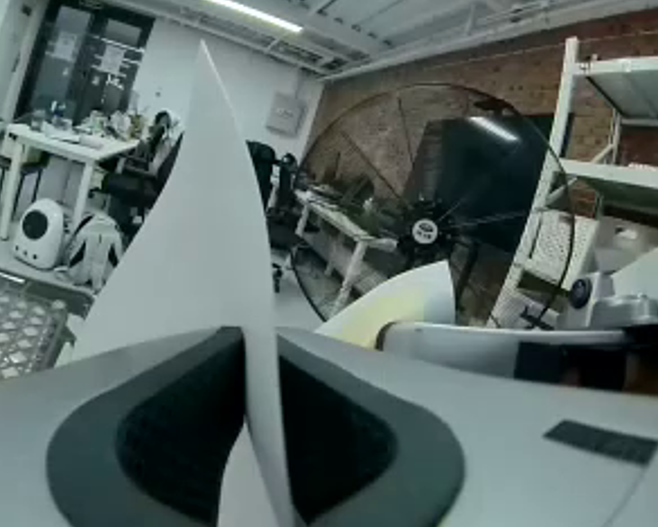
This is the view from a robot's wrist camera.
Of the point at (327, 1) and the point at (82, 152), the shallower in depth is the point at (82, 152).
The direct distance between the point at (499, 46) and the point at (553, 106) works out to 0.83m.
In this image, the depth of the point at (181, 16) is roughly 3.49m.
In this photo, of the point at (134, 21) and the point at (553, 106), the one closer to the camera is the point at (553, 106).
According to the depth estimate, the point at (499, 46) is 2.38m from the camera.
